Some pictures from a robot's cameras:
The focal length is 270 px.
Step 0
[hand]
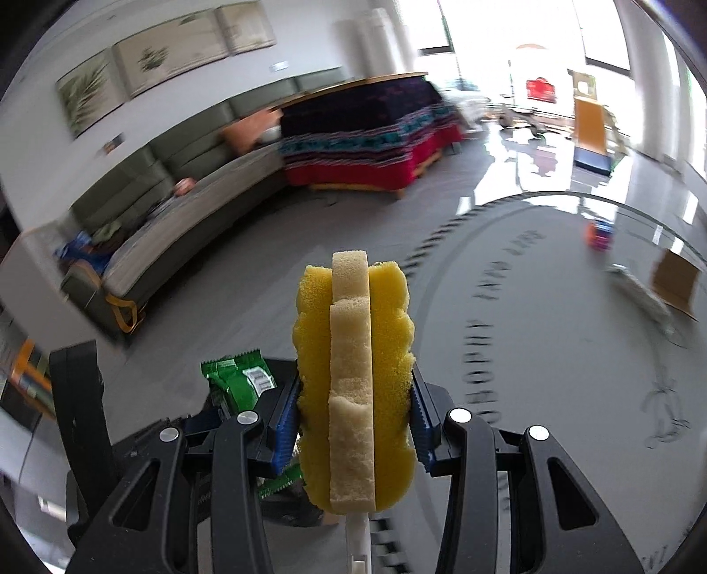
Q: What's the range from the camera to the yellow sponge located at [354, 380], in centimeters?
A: 9.0
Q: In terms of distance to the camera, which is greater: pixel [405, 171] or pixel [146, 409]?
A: pixel [405, 171]
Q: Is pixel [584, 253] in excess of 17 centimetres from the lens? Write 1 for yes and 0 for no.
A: 1
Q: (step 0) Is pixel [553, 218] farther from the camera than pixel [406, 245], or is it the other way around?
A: pixel [406, 245]
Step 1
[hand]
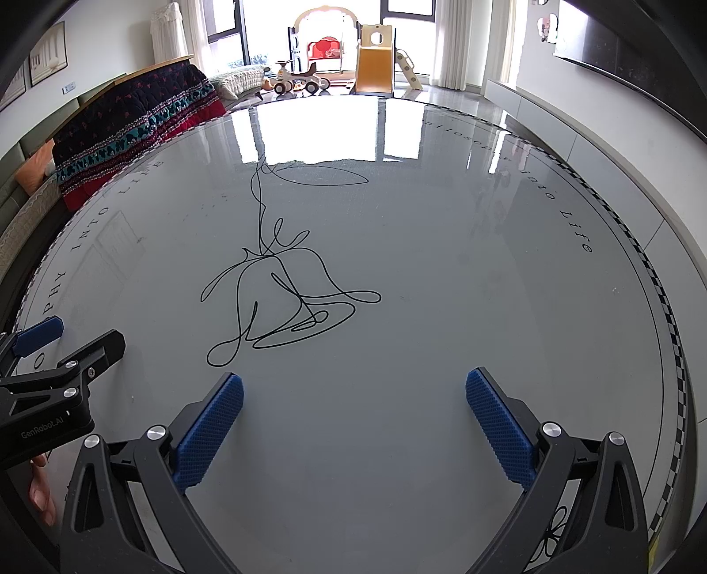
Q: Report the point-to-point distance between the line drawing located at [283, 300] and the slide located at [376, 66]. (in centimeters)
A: 265.7
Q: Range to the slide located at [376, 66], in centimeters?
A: 176.3
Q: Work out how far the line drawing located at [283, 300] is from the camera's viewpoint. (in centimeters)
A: 13.5
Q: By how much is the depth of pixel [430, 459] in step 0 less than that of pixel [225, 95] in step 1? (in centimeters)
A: 121.1
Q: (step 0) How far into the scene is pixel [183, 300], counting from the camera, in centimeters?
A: 127.3
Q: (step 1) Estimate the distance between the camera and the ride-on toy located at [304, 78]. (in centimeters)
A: 193.6
